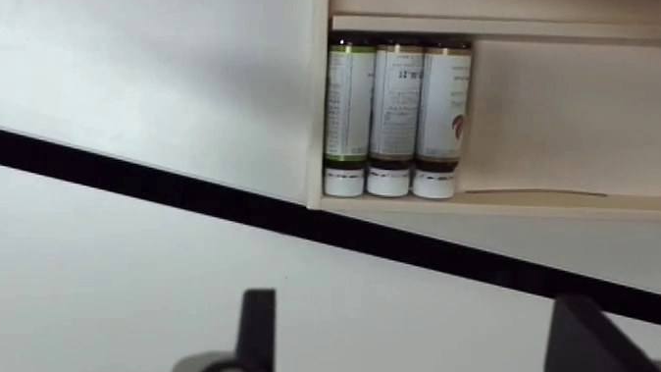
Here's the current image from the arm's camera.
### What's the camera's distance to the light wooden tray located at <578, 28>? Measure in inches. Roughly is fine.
15 inches

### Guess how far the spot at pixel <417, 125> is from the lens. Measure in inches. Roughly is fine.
15 inches

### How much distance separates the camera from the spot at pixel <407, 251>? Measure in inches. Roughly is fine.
16 inches

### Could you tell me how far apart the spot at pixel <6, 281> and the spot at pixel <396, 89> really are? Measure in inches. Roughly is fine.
9 inches

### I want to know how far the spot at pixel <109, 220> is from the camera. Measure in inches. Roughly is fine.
15 inches

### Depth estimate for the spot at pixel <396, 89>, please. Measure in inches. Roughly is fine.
14 inches

